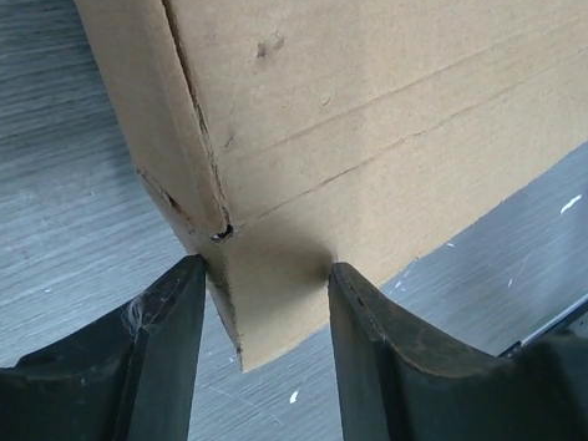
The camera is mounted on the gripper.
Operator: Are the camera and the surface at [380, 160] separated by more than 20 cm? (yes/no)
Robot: no
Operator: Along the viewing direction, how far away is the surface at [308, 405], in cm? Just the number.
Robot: 33
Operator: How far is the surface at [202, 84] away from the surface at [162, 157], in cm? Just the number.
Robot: 3
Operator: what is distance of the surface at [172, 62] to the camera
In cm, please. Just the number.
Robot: 9
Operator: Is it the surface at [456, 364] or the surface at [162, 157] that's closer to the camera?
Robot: surface at [456, 364]
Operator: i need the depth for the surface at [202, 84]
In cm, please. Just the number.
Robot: 10
